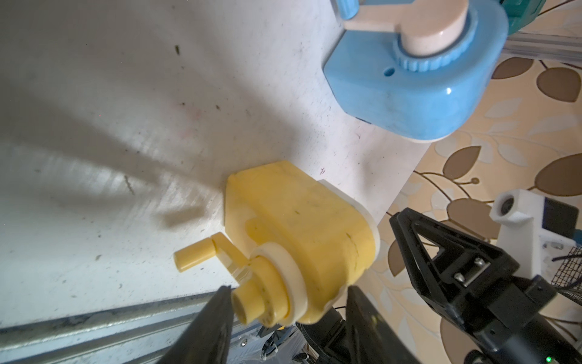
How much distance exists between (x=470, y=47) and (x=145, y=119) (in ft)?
0.48

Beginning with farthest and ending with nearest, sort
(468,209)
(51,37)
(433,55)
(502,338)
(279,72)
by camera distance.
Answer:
1. (468,209)
2. (502,338)
3. (279,72)
4. (433,55)
5. (51,37)

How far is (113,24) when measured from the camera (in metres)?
0.07

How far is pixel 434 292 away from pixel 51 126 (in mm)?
262

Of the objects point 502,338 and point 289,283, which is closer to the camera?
point 289,283

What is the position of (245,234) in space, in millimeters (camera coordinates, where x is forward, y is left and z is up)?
(118, 25, -28)

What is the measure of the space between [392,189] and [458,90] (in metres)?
0.40

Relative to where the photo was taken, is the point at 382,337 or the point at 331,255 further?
the point at 331,255

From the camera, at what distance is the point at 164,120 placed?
0.09 meters

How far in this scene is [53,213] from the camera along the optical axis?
0.257 ft

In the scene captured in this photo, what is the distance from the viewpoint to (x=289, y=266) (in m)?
0.08

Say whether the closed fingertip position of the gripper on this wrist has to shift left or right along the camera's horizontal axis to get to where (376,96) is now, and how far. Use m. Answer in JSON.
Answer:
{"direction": "right", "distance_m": 0.051}

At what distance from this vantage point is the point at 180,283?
142mm

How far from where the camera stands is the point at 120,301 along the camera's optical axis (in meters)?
0.12

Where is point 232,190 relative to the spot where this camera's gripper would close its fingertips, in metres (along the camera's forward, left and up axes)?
(0.023, 0.033, 0.046)

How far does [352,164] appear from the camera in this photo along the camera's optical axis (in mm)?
245

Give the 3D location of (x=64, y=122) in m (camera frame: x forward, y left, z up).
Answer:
(0.069, 0.076, 0.019)

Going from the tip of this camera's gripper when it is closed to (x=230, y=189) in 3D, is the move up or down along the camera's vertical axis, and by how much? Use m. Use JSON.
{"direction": "up", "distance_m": 0.046}

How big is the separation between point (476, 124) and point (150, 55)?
755mm

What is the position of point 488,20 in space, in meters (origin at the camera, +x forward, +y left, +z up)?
(0.091, -0.089, 0.068)

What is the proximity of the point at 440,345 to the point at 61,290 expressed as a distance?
27.16 inches

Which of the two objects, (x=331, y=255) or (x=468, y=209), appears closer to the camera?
(x=331, y=255)

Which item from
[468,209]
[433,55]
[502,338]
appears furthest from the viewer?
[468,209]

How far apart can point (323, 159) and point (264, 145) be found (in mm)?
77

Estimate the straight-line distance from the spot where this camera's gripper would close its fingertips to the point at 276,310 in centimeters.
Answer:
1.8

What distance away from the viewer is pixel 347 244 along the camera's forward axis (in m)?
0.10

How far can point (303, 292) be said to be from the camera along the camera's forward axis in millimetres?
83
